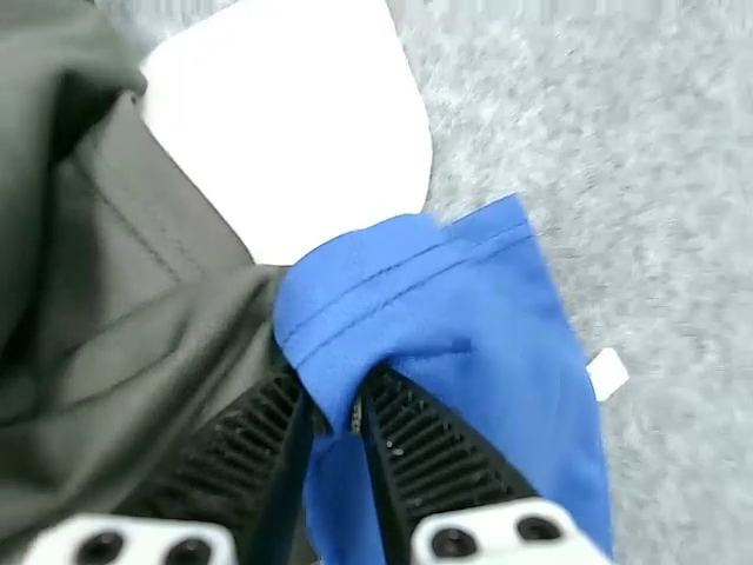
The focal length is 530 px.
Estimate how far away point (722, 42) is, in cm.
21.8
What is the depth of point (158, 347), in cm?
15.3
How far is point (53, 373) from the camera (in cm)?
15.8
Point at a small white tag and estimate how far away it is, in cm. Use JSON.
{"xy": [605, 373], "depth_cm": 22.1}
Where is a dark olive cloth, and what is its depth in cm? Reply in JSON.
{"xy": [93, 296], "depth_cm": 16.9}
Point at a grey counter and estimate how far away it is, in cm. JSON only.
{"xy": [659, 143], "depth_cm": 21.9}
